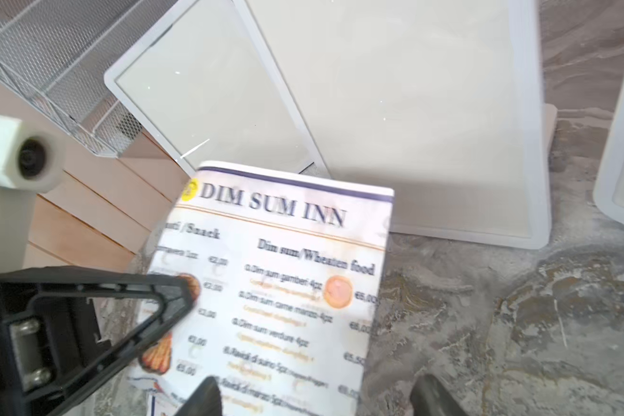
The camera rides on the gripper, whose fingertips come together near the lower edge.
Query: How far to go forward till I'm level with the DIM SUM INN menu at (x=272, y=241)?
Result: 7.5 cm
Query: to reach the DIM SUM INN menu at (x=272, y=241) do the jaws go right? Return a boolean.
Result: False
